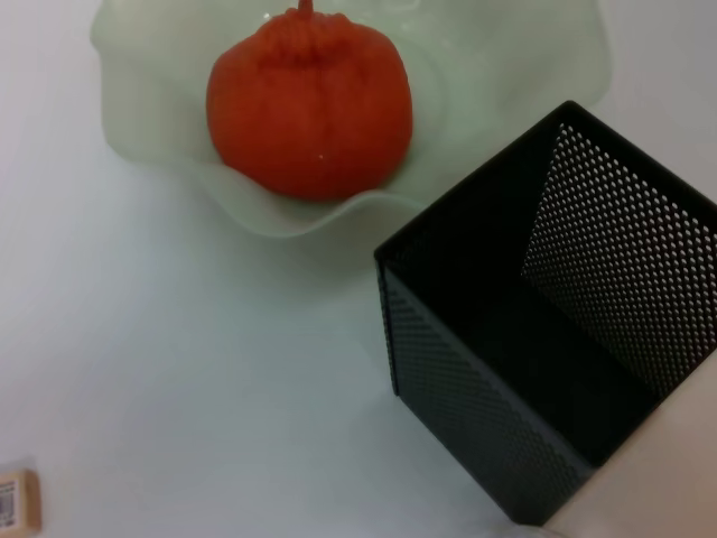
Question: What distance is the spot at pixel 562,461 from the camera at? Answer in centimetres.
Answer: 15.4 cm from the camera.

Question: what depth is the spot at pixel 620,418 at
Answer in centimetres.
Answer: 24.9 cm from the camera.

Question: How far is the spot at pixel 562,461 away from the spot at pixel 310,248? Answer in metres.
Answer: Approximately 0.169 m.

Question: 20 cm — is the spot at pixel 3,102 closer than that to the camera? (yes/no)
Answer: No

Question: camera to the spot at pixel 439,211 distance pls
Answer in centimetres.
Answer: It's about 17.6 cm away.

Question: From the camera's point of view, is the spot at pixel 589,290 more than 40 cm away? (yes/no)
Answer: No

